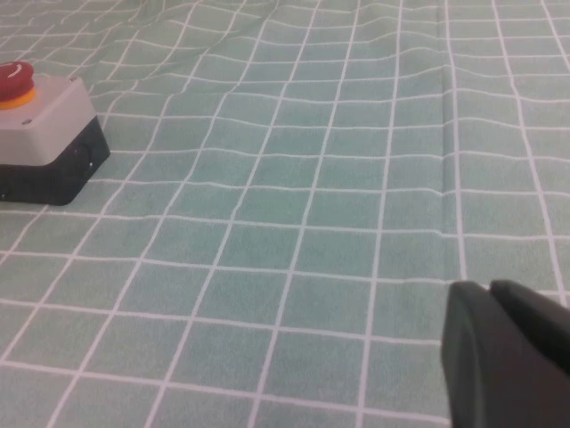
How far does the camera sit from the box @ (x=49, y=134), in m?
approx. 0.363m

what depth is the spot at (x=123, y=114) at
In m, please.
approx. 0.465m

What distance is there between the spot at (x=123, y=114) and the spot at (x=237, y=341), in m?
approx. 0.267m

I want the one farther from the camera, the spot at (x=379, y=262) or the spot at (x=401, y=181).
the spot at (x=401, y=181)

